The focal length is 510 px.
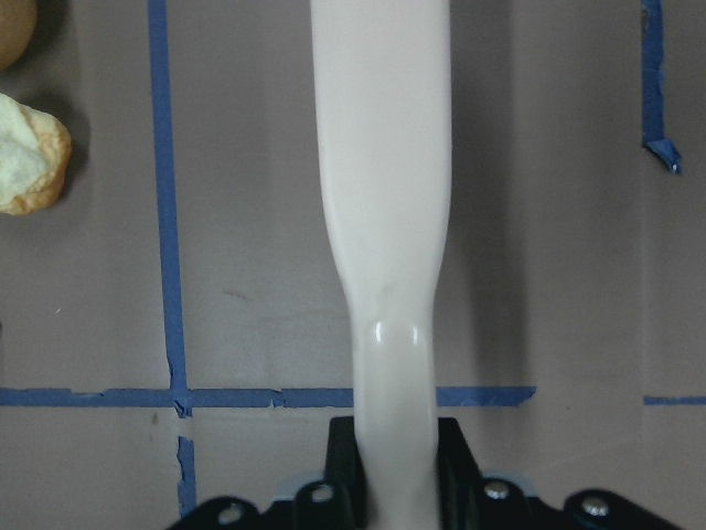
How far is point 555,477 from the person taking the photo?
259mm

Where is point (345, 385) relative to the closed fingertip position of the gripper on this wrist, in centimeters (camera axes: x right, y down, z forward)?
(-1.7, 0.5, 10.8)

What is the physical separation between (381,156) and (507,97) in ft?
0.46

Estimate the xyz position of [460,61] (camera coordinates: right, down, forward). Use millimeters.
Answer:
(52, -101, 254)

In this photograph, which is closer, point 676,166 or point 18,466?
point 676,166

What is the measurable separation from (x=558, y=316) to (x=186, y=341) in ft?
0.63

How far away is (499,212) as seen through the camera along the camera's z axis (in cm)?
25.5

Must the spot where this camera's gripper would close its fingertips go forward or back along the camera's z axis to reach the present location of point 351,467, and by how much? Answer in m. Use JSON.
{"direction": "back", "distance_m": 0.032}

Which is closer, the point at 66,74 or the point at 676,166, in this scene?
the point at 676,166

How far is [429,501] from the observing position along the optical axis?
140 millimetres

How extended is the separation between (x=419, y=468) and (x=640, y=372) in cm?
16.7

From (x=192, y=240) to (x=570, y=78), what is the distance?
0.21 m

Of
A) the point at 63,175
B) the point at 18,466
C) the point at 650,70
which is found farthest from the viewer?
the point at 18,466

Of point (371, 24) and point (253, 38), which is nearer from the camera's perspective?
point (371, 24)

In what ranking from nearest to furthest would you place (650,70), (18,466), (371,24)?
(371,24) < (650,70) < (18,466)

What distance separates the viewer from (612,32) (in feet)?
0.80

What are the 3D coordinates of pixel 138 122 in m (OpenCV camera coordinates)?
(-0.115, -0.076, 0.271)

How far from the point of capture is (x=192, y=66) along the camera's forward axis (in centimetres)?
26.7

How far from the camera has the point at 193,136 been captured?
0.881 ft

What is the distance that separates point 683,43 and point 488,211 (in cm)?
12.0

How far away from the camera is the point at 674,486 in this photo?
0.833 ft

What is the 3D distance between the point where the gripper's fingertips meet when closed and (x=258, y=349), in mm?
128

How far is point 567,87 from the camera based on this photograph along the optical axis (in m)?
0.25

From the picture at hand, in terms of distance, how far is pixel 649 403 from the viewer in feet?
0.83

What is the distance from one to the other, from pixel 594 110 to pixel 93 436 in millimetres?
312

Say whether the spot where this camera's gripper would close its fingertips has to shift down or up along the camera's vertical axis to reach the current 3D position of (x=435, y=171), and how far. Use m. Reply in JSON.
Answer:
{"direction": "up", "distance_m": 0.083}

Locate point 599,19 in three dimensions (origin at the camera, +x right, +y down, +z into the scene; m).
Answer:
(0.117, -0.117, 0.244)
